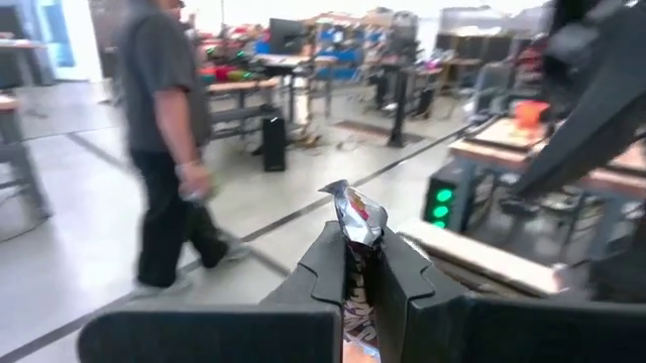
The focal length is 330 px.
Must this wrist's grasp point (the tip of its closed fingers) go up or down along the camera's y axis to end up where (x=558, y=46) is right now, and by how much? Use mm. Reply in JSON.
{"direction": "up", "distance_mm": 86}

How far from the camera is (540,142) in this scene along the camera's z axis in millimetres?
1619

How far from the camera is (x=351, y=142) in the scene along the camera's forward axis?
4547 mm

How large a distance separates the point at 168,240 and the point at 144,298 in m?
0.434

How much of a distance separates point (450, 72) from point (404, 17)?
1.142 meters

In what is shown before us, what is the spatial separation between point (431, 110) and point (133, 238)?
4.936 metres

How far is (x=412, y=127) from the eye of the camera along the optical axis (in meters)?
5.325

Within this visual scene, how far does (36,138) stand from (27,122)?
626 mm

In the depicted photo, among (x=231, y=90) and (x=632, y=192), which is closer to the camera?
(x=632, y=192)

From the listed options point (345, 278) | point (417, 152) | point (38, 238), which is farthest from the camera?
point (417, 152)

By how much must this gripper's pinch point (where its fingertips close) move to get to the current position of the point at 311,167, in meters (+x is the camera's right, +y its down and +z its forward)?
(-0.162, -0.199, 3.499)

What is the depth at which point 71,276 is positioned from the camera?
183.7 cm

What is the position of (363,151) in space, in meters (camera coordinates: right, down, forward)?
(0.500, -0.421, 4.237)

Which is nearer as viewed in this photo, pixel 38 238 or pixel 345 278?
pixel 345 278

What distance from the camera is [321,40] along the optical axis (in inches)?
187.63

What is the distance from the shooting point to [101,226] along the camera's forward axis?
2320mm

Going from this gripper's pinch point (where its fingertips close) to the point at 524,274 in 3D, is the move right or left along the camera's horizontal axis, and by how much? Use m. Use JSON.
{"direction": "right", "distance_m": 0.397}

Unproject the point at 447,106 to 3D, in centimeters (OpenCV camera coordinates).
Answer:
(215.3, -137.1, 572.7)

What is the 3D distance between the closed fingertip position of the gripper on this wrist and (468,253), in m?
0.703

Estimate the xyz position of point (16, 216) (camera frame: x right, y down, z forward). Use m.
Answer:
(-2.250, 0.234, 2.357)

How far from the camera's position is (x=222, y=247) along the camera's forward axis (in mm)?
2002

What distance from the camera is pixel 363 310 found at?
3.55 inches

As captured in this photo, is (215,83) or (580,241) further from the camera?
(215,83)

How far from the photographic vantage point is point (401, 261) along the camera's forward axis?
0.250ft

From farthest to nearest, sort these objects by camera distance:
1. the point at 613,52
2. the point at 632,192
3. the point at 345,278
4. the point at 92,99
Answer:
the point at 92,99, the point at 632,192, the point at 613,52, the point at 345,278

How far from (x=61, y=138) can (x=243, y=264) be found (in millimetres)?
3650

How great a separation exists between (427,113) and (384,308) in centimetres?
591.9
